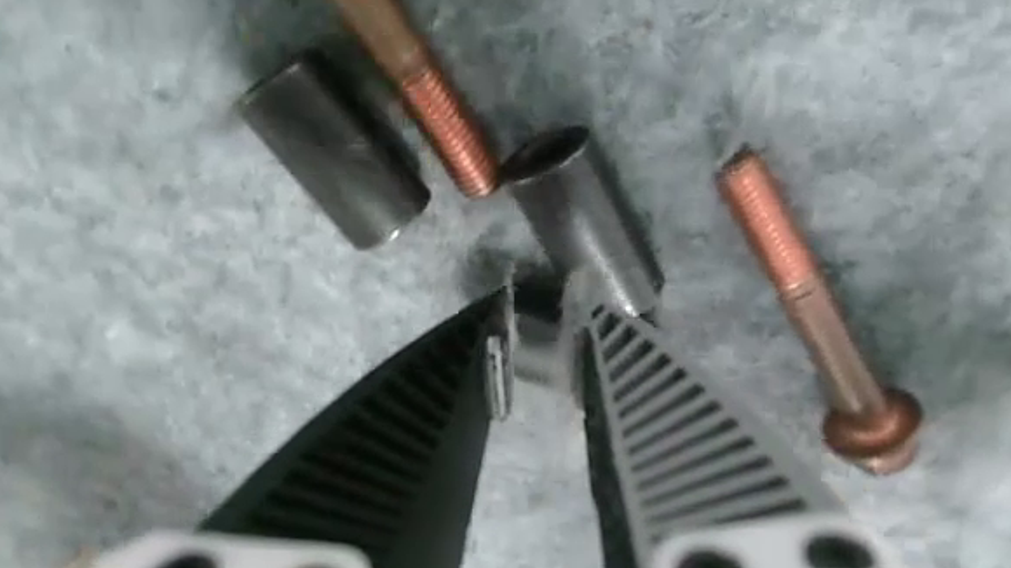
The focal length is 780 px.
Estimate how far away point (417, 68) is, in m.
0.139
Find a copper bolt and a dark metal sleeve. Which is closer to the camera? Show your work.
Copper bolt: at (874, 420), depth ≈ 16.2 cm
Dark metal sleeve: at (342, 154), depth ≈ 14.1 cm
Depths: 14.1 < 16.2
Closer to the camera: dark metal sleeve
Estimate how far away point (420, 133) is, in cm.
15.1
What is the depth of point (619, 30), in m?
0.142
